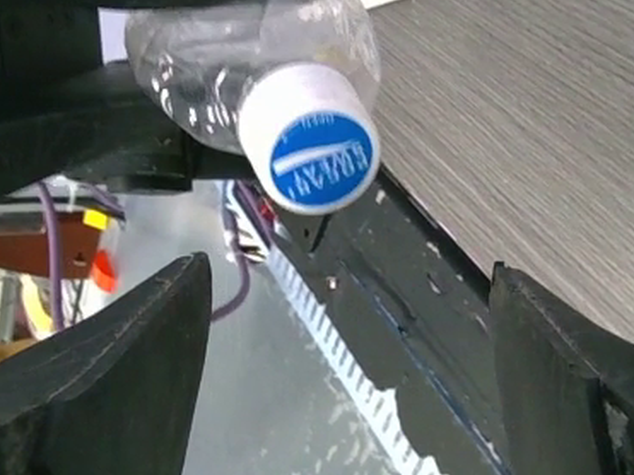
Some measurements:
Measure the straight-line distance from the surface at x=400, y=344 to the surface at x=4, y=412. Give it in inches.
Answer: About 14.4 inches.
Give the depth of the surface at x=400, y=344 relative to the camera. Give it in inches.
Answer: Its depth is about 16.9 inches.
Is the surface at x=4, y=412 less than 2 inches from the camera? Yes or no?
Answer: no
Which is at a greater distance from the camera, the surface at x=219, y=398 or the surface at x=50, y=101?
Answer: The surface at x=219, y=398, I'd say.
